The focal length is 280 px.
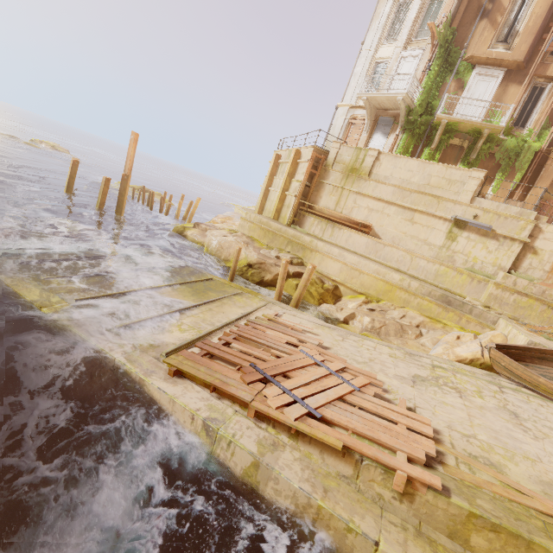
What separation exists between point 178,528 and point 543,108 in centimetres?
2455

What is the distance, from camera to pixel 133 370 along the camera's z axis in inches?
219

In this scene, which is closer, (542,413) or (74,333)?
(74,333)

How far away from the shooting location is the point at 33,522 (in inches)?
142

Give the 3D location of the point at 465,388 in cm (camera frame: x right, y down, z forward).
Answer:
(505, 299, 740)

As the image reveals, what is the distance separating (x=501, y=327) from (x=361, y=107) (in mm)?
17923

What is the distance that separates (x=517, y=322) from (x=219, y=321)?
1159cm

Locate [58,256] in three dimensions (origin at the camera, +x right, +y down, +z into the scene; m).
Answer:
(-7.82, -0.73, 9.91)

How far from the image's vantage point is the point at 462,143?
1750cm

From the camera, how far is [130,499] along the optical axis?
13.9 ft

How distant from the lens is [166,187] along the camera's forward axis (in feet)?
180

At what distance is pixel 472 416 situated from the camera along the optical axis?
20.3 ft

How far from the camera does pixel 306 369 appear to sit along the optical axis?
6.54 metres

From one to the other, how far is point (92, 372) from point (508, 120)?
76.7 ft

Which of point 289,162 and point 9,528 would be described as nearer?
point 9,528

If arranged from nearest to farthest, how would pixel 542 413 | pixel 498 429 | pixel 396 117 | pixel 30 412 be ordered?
pixel 30 412 → pixel 498 429 → pixel 542 413 → pixel 396 117

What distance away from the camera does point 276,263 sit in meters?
14.6

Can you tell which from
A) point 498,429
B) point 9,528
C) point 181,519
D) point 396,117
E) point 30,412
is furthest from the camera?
point 396,117

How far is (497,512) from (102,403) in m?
6.81

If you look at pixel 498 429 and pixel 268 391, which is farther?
pixel 498 429

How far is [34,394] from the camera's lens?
527 centimetres

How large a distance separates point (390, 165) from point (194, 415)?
50.3ft

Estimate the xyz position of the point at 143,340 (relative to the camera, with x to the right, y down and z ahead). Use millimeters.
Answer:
(-3217, 1551, 6664)
